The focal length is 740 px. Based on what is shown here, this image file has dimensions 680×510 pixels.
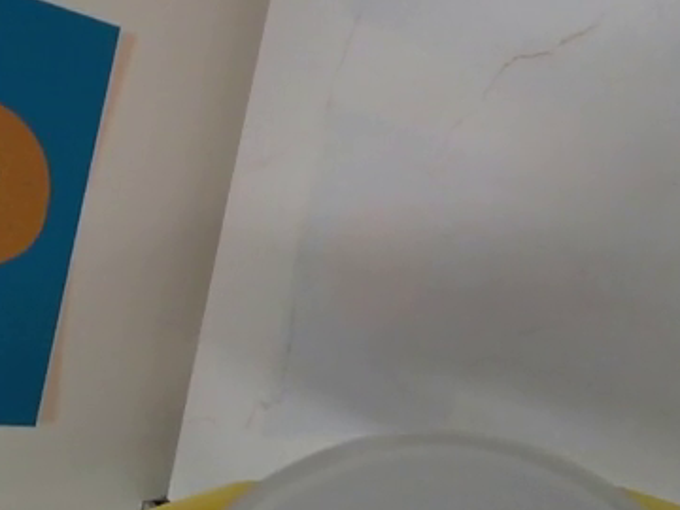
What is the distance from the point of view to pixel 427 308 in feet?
1.540

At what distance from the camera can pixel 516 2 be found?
0.448 meters

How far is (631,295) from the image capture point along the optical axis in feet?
1.104

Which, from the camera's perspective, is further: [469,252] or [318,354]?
[318,354]

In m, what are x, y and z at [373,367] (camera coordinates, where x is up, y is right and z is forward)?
(-0.077, 0.023, 0.510)

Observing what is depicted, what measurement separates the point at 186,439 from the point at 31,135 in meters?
0.335

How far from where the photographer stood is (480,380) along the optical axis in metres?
0.415

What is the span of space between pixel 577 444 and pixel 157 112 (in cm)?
60.2

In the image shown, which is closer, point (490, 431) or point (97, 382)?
point (490, 431)

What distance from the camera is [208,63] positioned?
0.831 meters

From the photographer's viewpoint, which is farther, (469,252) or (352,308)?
(352,308)

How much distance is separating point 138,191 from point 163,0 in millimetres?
202

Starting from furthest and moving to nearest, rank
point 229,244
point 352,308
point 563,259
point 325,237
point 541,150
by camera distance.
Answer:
1. point 229,244
2. point 325,237
3. point 352,308
4. point 541,150
5. point 563,259

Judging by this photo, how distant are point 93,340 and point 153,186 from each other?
0.171 m

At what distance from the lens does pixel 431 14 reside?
0.526 meters

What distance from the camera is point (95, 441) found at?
799 mm

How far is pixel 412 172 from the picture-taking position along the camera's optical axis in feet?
1.678

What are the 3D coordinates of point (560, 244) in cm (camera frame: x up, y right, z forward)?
(0.5, 11.6, 38.2)

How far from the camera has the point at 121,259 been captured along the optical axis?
31.48 inches

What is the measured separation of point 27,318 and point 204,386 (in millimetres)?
183

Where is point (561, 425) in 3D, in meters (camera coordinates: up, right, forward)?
(-0.085, 0.110, 0.359)

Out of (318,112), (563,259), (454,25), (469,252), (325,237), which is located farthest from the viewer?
(318,112)

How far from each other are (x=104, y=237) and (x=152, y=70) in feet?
0.590
